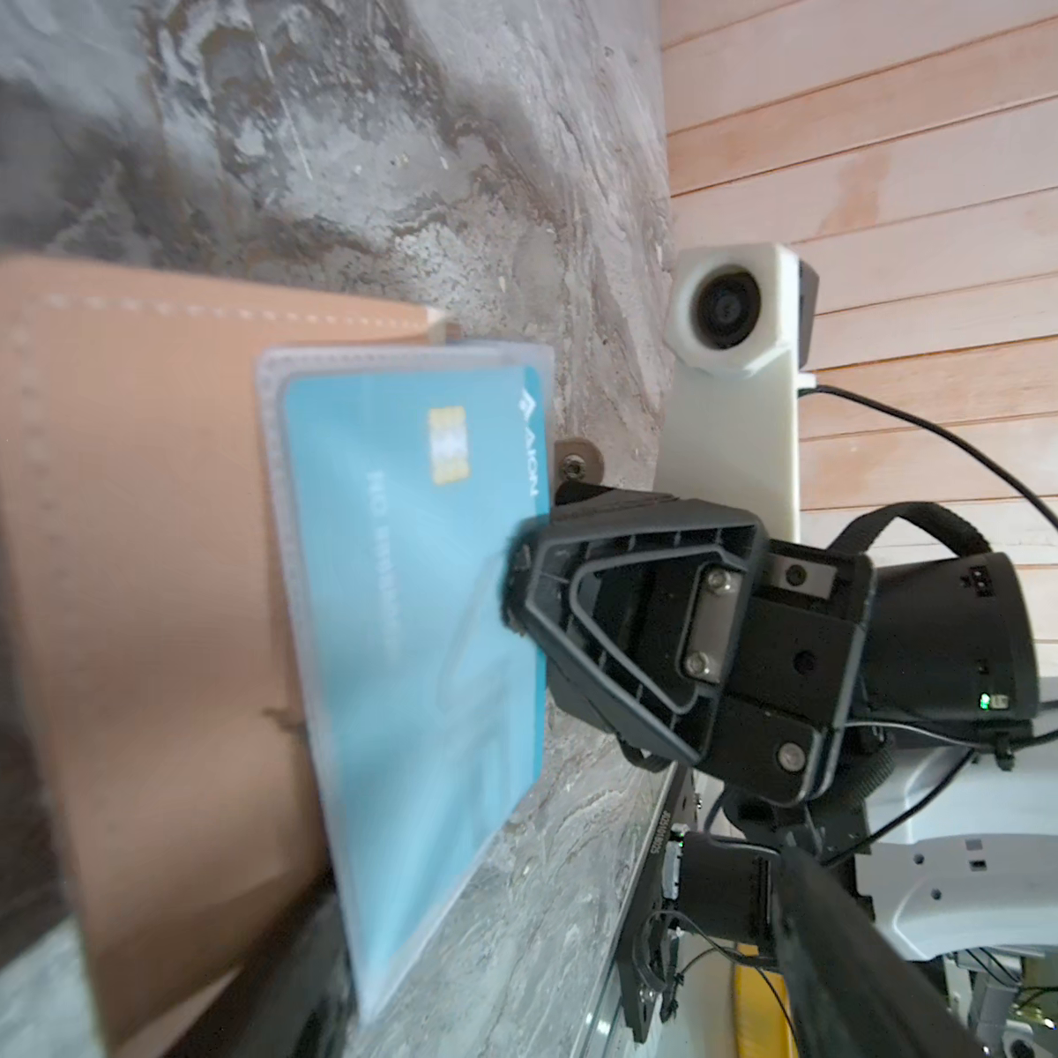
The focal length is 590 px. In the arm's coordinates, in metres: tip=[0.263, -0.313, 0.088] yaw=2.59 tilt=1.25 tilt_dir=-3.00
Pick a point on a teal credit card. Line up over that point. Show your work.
Teal credit card: pixel (406, 435)
Where the gripper would land: (437, 870)
Offset right in the picture ~ -0.028 m
Offset up in the picture ~ 0.063 m
Picture right, in the arm's axes = (cos(yaw), sin(yaw)) = (cos(2.59), sin(2.59)) = (-0.852, 0.524)
Picture up, in the arm's axes = (-sin(yaw), cos(yaw)) = (-0.524, -0.852)
Move = offset right * picture right + offset up * picture up = -0.028 * (-0.852, 0.524) + 0.063 * (-0.524, -0.852) = (-0.009, -0.068) m
New position = tip + move = (0.263, -0.313) + (-0.009, -0.068) = (0.254, -0.381) m
Distance to move = sqrt((-0.009)**2 + (-0.068)**2) = 0.069 m
Lined up before the move (within 0.02 m)? 0.069 >= 0.02, so no
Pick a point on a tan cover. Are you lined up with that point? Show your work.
Tan cover: pixel (113, 358)
Where the gripper would land: (437, 870)
Offset right in the picture ~ -0.061 m
Offset up in the picture ~ 0.060 m
Picture right, in the arm's axes = (cos(yaw), sin(yaw)) = (cos(2.59), sin(2.59)) = (-0.852, 0.524)
Picture up, in the arm's axes = (-sin(yaw), cos(yaw)) = (-0.524, -0.852)
Move = offset right * picture right + offset up * picture up = -0.061 * (-0.852, 0.524) + 0.060 * (-0.524, -0.852) = (0.021, -0.083) m
New position = tip + move = (0.263, -0.313) + (0.021, -0.083) = (0.284, -0.396) m
Distance to move = sqrt(0.021**2 + (-0.083)**2) = 0.086 m
Lined up (within 0.02 m)? 0.086 >= 0.02, so no
